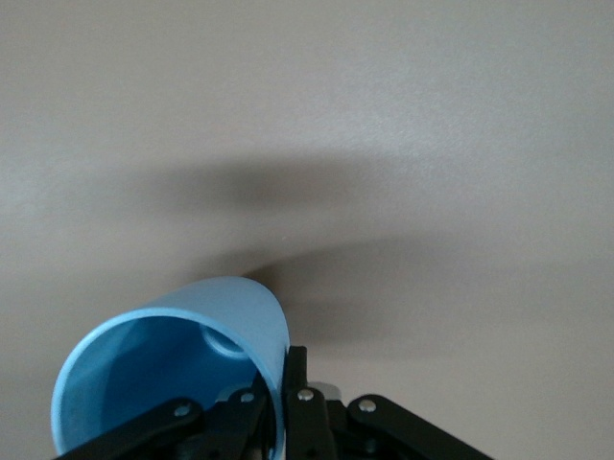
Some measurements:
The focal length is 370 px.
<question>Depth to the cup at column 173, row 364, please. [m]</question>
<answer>0.191 metres.</answer>
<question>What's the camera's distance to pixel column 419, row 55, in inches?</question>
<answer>8.1 inches.</answer>
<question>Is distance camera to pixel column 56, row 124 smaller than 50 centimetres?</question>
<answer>Yes.</answer>
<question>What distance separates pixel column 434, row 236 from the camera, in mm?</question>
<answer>225 millimetres.</answer>
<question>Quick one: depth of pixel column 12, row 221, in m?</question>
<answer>0.239 metres.</answer>
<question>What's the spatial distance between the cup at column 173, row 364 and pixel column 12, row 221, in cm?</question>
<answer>15.1 centimetres.</answer>
